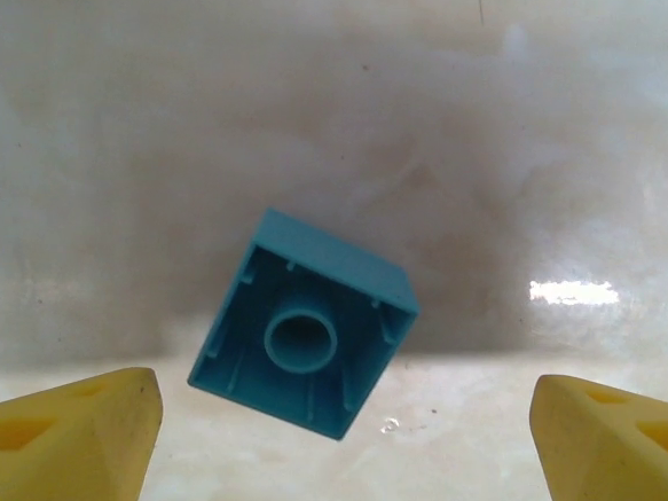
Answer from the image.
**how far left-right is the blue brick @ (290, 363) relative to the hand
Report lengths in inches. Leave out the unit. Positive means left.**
0.4

